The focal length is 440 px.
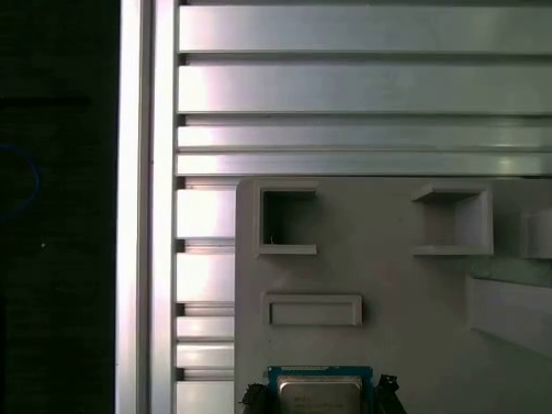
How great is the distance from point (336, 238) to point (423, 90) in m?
0.11

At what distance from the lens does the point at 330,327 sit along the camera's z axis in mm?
260

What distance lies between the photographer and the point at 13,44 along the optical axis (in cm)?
122.0

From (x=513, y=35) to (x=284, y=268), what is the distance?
0.21 m

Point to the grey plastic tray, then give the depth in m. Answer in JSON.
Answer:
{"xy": [438, 326], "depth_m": 0.258}

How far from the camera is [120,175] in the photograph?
0.28m

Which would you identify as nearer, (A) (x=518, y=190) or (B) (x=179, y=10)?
(A) (x=518, y=190)

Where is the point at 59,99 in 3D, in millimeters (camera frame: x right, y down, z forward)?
(-564, -280, 1170)

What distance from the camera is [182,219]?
278 millimetres

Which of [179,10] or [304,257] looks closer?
[304,257]

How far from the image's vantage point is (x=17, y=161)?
1.18m

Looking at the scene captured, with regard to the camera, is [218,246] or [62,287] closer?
[218,246]

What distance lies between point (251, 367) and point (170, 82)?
18.6 cm

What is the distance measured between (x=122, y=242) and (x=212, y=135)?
0.09 m

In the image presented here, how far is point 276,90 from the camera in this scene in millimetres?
284

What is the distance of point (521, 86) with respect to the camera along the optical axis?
27.8 cm

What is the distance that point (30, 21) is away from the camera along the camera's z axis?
1.22 m

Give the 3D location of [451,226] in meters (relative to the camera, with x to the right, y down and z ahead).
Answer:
(0.108, 0.012, 0.263)
